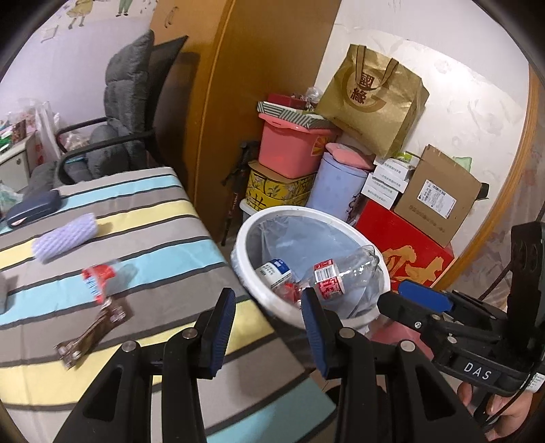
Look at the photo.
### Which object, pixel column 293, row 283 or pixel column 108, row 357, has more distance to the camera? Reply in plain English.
Pixel column 293, row 283 sits farther back.

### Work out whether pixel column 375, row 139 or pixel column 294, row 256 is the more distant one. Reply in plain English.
Pixel column 375, row 139, it's more distant.

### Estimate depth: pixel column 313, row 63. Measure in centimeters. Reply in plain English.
That's 65.1 cm.

